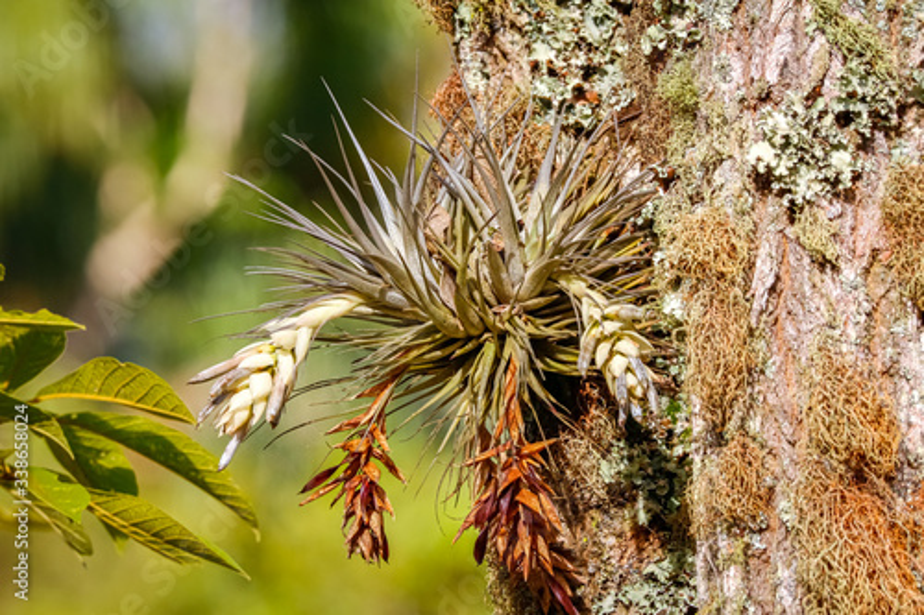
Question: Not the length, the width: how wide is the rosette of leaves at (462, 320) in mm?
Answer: 215

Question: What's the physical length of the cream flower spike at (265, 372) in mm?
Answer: 93

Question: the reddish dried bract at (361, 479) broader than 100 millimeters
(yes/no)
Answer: No.

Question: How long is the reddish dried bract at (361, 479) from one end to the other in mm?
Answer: 84

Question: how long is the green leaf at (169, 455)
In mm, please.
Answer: 99

